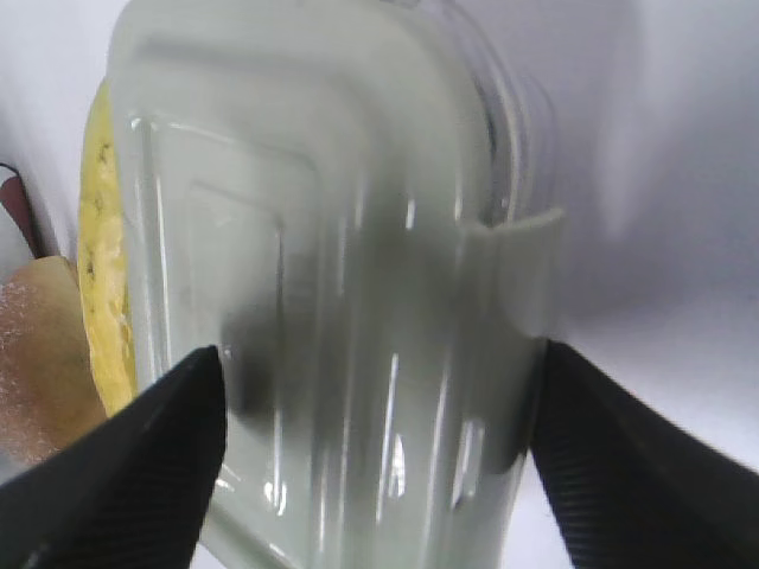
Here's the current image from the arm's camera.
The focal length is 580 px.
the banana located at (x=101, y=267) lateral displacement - 96 mm to the left
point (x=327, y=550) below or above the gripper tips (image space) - below
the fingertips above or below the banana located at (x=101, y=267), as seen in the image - below
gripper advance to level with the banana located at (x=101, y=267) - 91 mm
